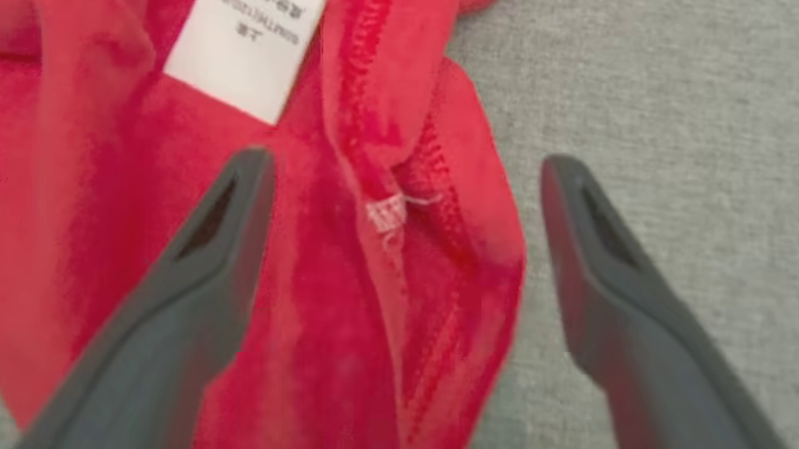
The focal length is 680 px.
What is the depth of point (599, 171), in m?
0.163
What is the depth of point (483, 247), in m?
0.140
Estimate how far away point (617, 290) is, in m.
0.081
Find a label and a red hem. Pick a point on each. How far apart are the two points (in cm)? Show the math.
Label: at (244, 28), depth ~ 13.9 cm
Red hem: at (415, 112), depth ~ 13.5 cm
Gap in the image plane ~ 3.9 cm
Depth gap = 13.9 - 13.5 = 0.4 cm
Straight-line distance = sqrt(gap in the image plane**2 + depth gap**2) = sqrt(3.9**2 + 0.4**2) = 3.9 cm
